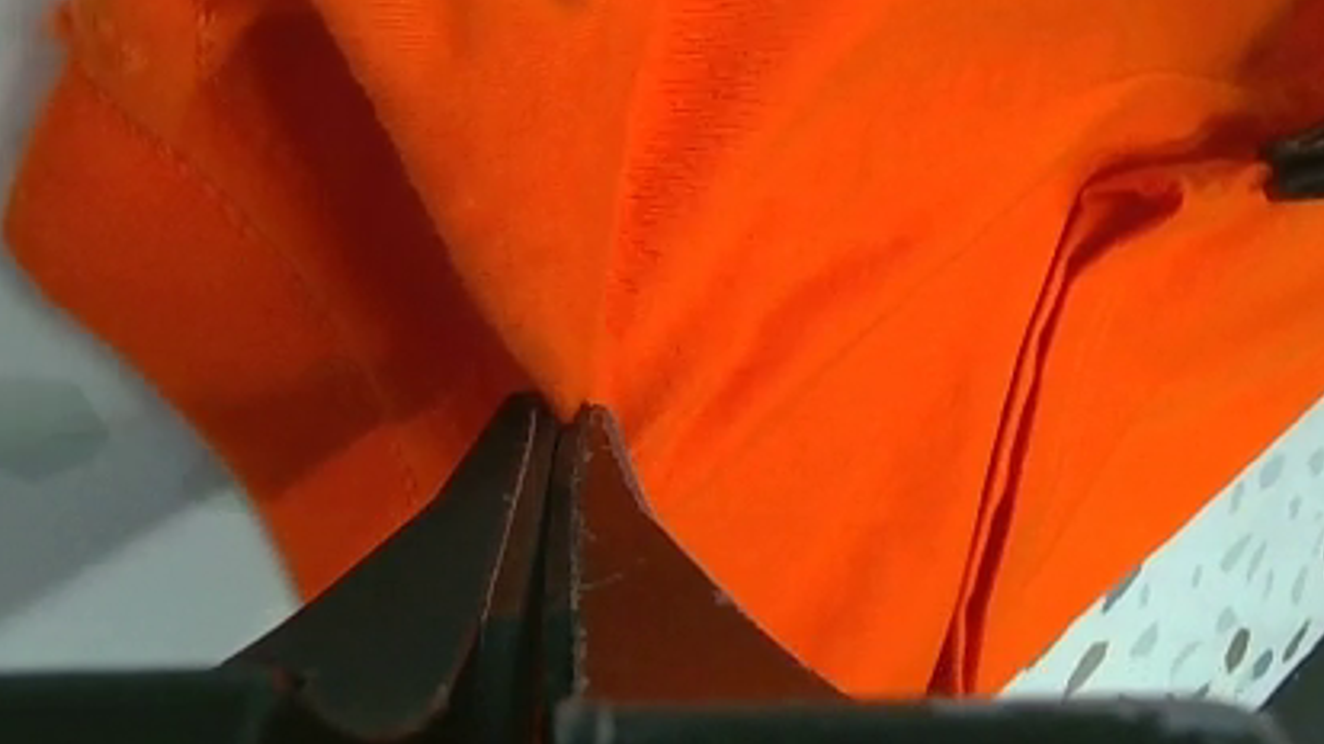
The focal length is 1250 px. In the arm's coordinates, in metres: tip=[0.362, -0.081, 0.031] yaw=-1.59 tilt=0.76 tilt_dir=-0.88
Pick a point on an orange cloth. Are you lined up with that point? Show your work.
Orange cloth: at (809, 133)
Spot straight below the gripper: (462, 349)
Offset right in the picture ≈ 0.051 m
Offset up in the picture ≈ 0.024 m
Picture right, in the arm's axes = (cos(yaw), sin(yaw)) = (cos(-1.59), sin(-1.59)) = (-0.019, -1.000)
Picture up, in the arm's axes = (-sin(yaw), cos(yaw)) = (1.000, -0.019)
Move = offset right * picture right + offset up * picture up = 0.051 * (-0.019, -1.000) + 0.024 * (1.000, -0.019) = (0.023, -0.051) m
Goal = tip + move = (0.362, -0.081) + (0.023, -0.051) = (0.385, -0.132) m
Distance to move = sqrt(0.023^2 + (-0.051)^2) = 0.056 m
Lined up (within 0.02 m)? 0.056 >= 0.02, so no
